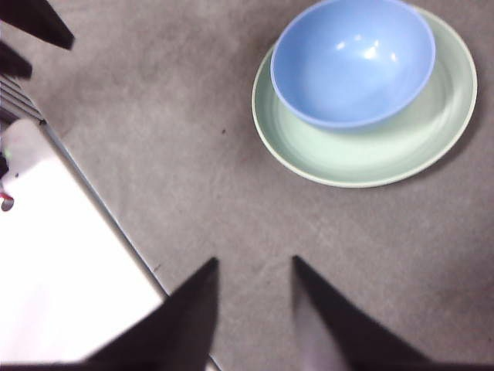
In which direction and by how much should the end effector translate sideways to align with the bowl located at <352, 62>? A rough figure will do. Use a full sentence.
Measured left/right from the fingertips, the bowl located at <352, 62> sits 10 cm right.
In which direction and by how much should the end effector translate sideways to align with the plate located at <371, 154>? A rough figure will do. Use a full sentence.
Measured left/right from the fingertips, the plate located at <371, 154> sits 11 cm right.
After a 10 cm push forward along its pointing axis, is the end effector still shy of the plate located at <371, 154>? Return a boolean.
True
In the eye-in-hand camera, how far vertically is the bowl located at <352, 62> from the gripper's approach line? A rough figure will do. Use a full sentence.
In the tool frame, the up-or-down offset from the tool line to the bowl located at <352, 62> is 6 cm up.
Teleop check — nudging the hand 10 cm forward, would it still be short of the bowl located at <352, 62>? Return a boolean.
True
